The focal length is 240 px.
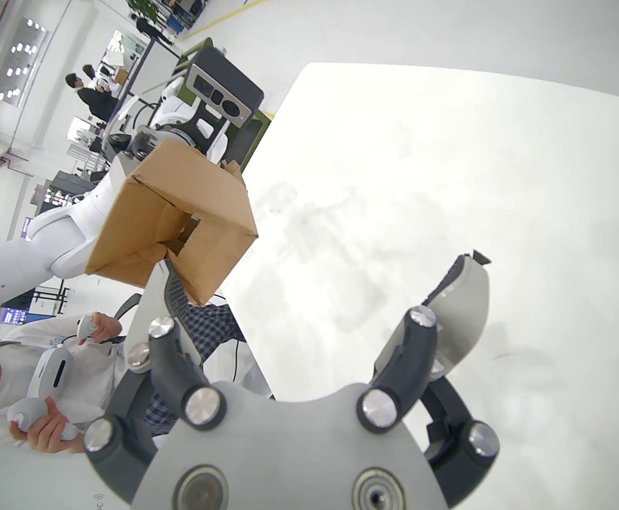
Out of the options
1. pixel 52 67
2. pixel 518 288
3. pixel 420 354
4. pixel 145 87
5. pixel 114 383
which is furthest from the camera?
pixel 52 67

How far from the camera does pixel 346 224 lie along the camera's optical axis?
1.309ft

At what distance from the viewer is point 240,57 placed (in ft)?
7.973

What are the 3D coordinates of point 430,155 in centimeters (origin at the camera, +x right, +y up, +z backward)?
(17.1, 14.2, -32.9)

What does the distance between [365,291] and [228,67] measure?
31.5 cm

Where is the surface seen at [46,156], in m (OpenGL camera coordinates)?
(-5.310, 1.971, -4.022)

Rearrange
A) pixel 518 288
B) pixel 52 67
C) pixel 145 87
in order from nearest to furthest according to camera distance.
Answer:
pixel 518 288, pixel 145 87, pixel 52 67

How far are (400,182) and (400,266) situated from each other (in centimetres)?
12.7

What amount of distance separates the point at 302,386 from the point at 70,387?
699mm

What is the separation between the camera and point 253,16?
97.27 inches

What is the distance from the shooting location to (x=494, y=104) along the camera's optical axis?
0.930ft

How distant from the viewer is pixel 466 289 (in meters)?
0.082

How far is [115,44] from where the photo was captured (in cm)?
378.6

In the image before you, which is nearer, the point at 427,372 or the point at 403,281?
the point at 427,372

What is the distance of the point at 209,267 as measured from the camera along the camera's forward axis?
0.554 feet

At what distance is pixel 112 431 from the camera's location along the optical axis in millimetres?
60

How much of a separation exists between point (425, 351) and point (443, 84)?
0.420 metres

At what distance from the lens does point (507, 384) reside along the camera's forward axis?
0.230 m

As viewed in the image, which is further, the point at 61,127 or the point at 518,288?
the point at 61,127

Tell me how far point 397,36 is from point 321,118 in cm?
120.7

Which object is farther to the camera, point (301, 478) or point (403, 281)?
point (403, 281)

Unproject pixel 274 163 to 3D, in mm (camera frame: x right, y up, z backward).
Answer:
(-91, 224, -566)

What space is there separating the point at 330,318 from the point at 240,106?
0.313 metres
